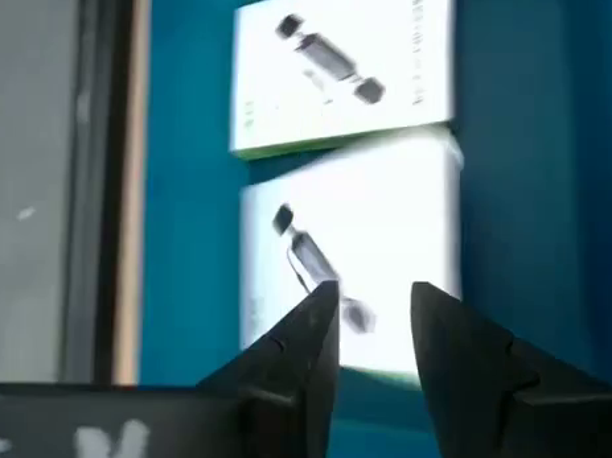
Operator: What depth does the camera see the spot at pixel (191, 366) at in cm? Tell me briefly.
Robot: The depth is 19.6 centimetres.
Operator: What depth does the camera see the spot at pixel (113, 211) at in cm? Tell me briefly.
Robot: The depth is 28.0 centimetres.
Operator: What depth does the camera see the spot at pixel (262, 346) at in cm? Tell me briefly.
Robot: The depth is 7.2 centimetres.
